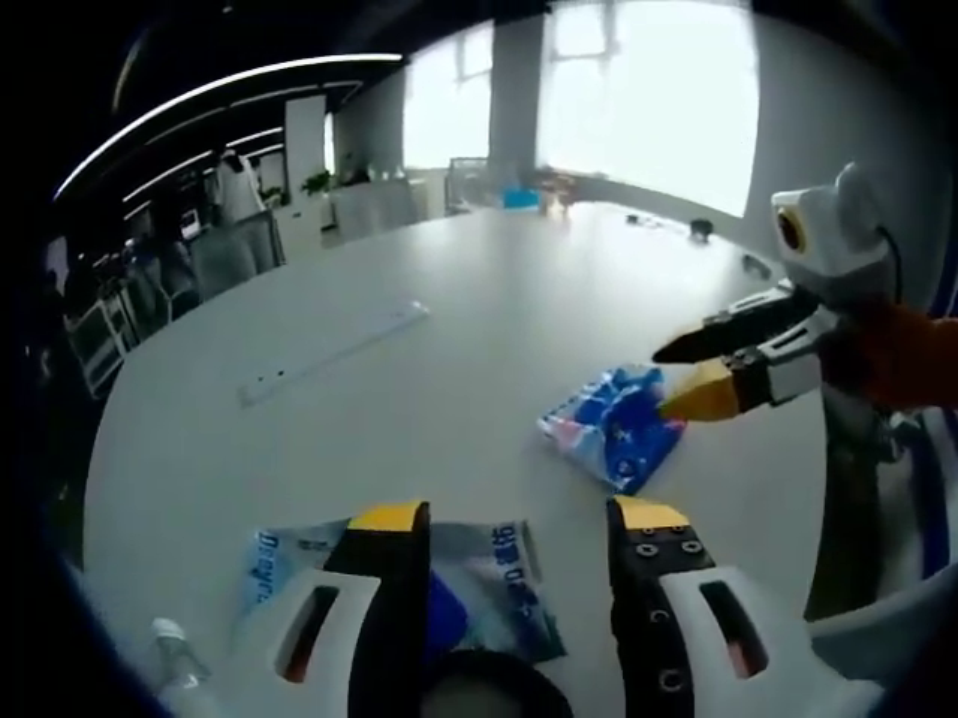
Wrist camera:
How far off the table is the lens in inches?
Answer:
8.8 in
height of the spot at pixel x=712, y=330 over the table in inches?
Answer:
5.1 in
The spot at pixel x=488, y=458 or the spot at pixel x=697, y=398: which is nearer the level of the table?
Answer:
the spot at pixel x=488, y=458
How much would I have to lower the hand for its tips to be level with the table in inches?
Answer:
4.2 in
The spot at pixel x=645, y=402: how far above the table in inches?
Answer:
0.7 in
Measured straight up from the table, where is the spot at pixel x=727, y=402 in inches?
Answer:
5.1 in
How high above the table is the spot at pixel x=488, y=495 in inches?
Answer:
0.0 in
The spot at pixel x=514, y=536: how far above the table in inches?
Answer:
0.7 in
